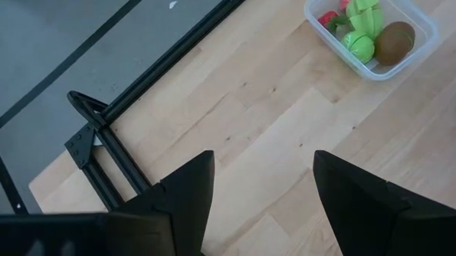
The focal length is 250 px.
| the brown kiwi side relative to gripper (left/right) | Right |
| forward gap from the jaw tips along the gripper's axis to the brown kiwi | 27 centimeters |
